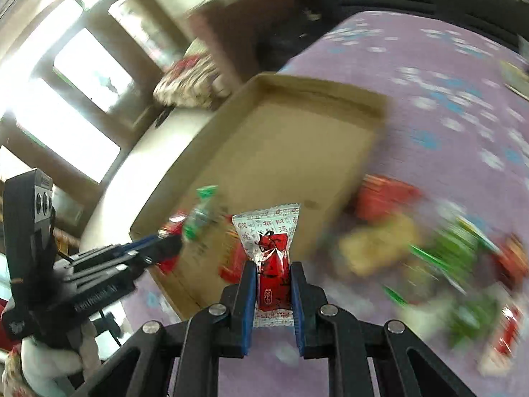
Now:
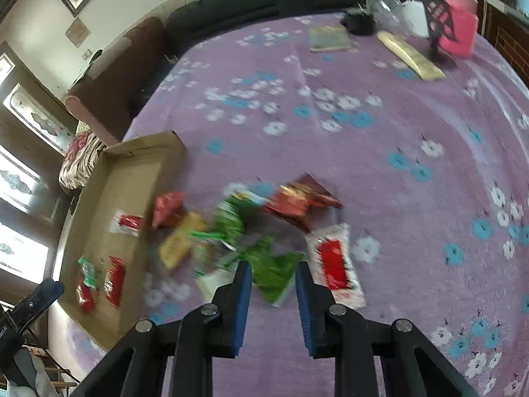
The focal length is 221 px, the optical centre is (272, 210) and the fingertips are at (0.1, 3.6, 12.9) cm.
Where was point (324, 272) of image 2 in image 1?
[502, 336]
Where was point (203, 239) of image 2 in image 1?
[429, 263]
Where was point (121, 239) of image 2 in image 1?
[267, 194]
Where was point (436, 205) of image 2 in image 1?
out of view
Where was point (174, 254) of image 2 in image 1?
[370, 258]
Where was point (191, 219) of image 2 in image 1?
[402, 223]
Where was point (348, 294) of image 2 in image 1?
[503, 360]
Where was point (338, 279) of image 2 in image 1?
[506, 344]
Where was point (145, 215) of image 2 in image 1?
[347, 190]
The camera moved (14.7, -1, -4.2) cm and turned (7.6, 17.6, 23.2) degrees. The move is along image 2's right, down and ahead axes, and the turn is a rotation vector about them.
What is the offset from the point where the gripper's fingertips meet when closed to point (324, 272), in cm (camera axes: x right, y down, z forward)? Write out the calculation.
Match in image 1: (502, 336)
Lens distortion: too large to triangulate
Depth by eye ≈ 17.1 cm
Right of the camera ≈ 4.2 cm
Down from the camera ≈ 5.1 cm
Offset = (right, down, depth) - fingertips = (4.2, 5.1, 17.1) - (0.1, 3.6, 12.9) = (4.1, 1.5, 4.2) cm
Between the fingers? no
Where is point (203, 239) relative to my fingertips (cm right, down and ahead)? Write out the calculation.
Match in image 1: (429, 263)
Lens distortion: too large to triangulate
Depth by eye ≈ 20.2 cm
Right of the camera ≈ -6.6 cm
Down from the camera ≈ 2.8 cm
Offset = (right, down, depth) - fingertips = (-6.6, 2.8, 20.2) - (0.1, 3.6, 12.9) = (-6.7, -0.8, 7.3) cm
Between the fingers? no
